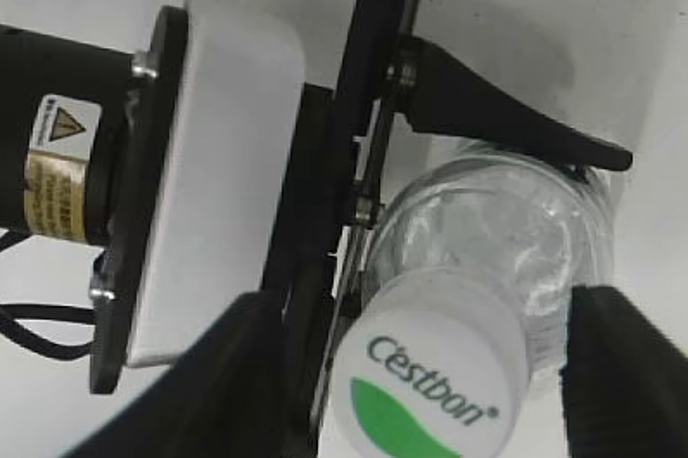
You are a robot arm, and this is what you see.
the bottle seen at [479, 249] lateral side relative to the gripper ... right
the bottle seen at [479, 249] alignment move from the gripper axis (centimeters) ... 1.3 right, 2.4 down
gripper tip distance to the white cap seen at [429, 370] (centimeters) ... 1.1
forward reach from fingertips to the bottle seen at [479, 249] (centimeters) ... 7.2
